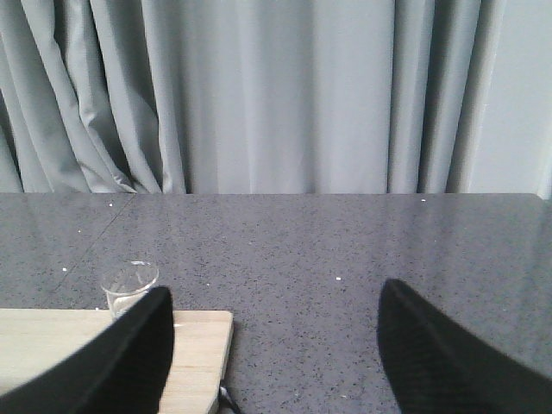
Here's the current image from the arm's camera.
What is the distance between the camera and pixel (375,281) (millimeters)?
496 millimeters

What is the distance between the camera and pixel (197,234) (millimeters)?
605 millimeters

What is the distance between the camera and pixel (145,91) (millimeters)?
671 millimeters

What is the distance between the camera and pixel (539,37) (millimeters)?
605 millimeters

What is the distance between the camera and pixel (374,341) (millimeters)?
410 millimeters

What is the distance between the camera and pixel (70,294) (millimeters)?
486 millimeters

